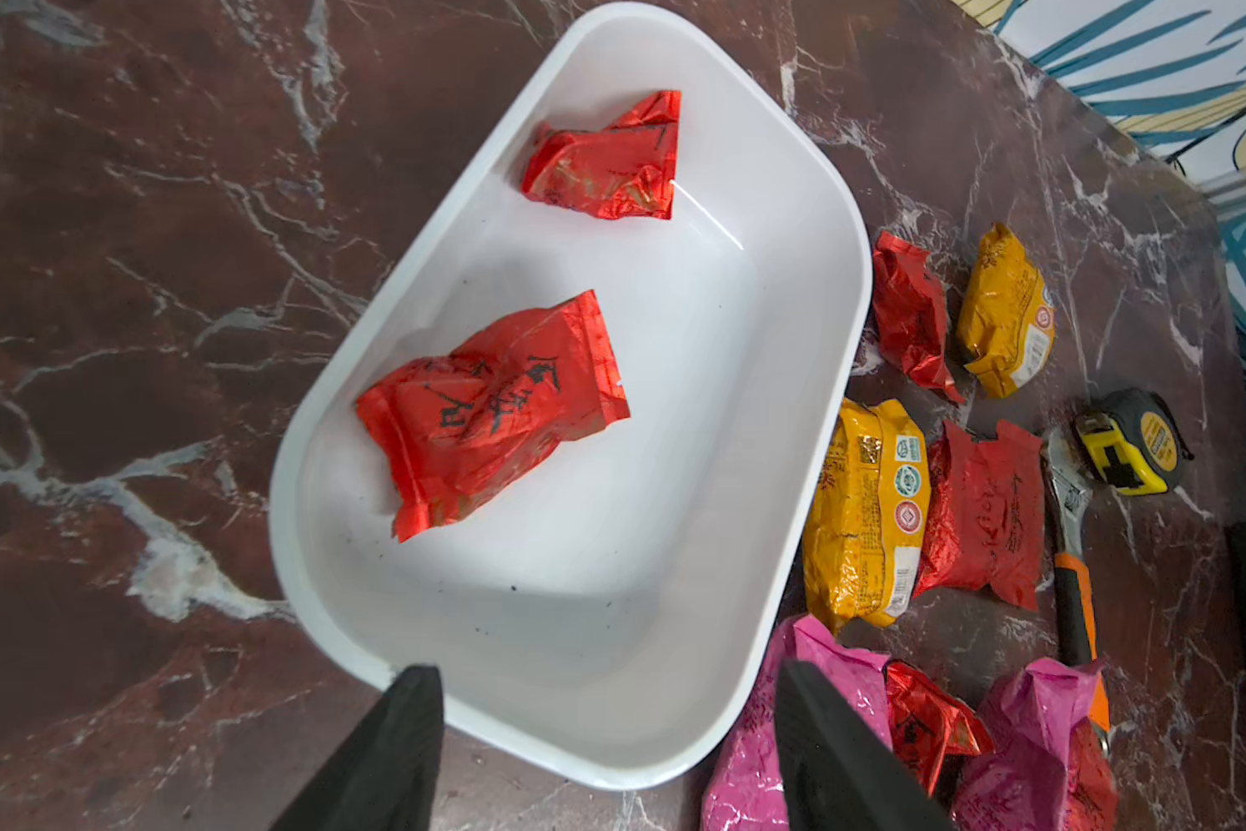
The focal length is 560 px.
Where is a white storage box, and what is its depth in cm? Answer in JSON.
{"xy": [589, 608], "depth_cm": 23.5}
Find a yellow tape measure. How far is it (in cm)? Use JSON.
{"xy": [1128, 430], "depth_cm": 40.4}
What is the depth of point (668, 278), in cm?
28.0
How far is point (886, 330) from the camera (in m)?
0.339
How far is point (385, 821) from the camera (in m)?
0.072
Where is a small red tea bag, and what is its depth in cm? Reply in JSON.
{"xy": [605, 173], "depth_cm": 24.1}
